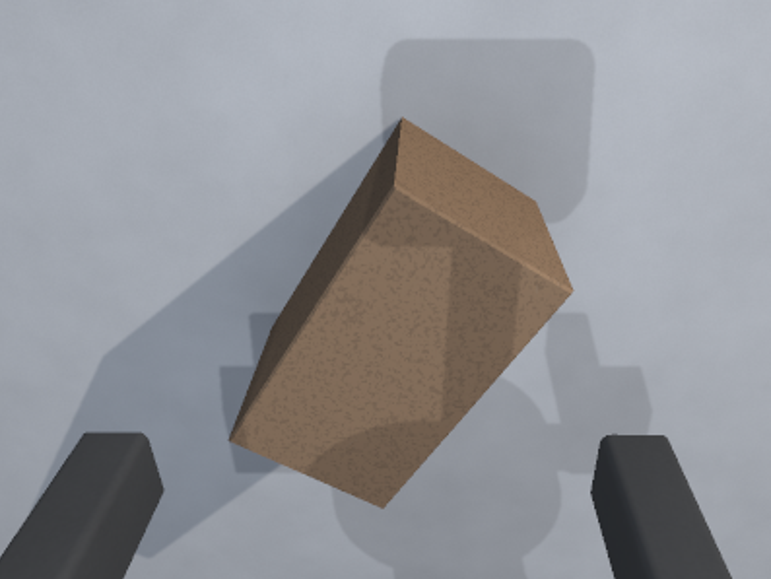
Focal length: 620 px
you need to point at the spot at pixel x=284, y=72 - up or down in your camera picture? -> up
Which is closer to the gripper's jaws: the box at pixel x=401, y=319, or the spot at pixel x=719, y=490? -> box
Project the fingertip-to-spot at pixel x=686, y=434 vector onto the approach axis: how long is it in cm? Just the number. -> 11.4
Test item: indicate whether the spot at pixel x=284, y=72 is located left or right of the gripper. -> left
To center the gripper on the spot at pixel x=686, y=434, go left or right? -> right
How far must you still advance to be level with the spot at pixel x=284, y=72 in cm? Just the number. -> 11.6
